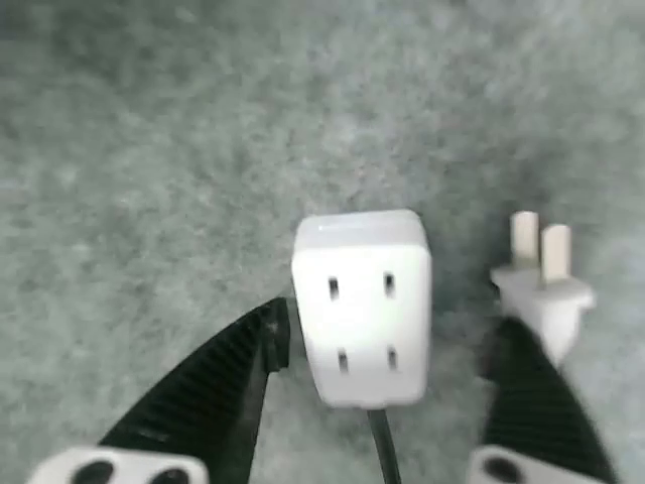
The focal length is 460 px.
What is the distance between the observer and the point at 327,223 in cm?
11.5

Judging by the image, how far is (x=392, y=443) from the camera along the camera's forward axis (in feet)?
0.522

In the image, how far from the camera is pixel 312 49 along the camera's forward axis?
10.7 centimetres

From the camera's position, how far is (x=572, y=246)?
0.129 metres

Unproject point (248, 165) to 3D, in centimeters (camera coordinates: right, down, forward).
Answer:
(-1.8, -1.8, 11.7)

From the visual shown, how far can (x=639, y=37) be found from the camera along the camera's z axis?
4.17 inches

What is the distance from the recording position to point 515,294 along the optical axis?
12.0cm

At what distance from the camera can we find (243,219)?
12.3 centimetres

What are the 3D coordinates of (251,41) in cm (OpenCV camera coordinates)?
(-1.5, -4.5, 10.5)

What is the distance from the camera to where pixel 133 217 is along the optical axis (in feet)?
0.396

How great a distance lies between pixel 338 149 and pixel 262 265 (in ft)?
0.128

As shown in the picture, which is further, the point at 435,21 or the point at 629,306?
the point at 629,306

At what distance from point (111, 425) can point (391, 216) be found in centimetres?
11.4

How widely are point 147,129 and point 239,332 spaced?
54 millimetres

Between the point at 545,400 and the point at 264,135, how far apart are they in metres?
0.085

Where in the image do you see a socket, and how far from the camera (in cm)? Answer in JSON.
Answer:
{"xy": [363, 303], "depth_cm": 11.1}

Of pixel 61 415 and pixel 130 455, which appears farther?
pixel 61 415

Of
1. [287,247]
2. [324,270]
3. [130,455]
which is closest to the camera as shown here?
[130,455]
